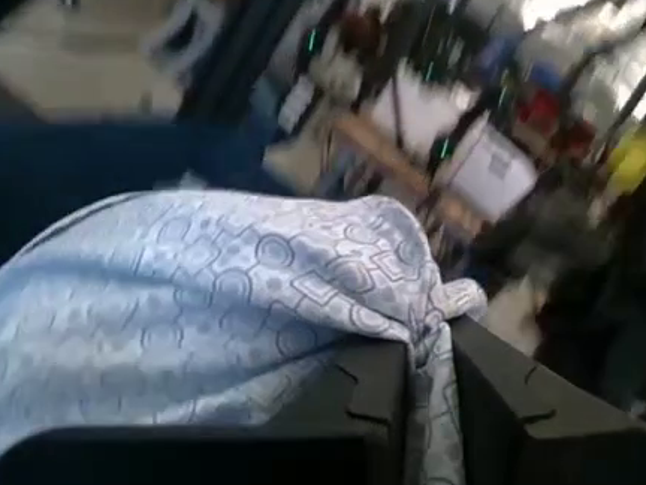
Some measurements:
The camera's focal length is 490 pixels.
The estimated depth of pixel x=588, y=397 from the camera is 2.5 inches.
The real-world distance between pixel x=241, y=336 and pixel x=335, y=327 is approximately 0.7 inches.
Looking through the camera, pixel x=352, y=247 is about 3.7 inches away.
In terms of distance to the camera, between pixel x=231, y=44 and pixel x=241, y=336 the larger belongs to pixel x=231, y=44.
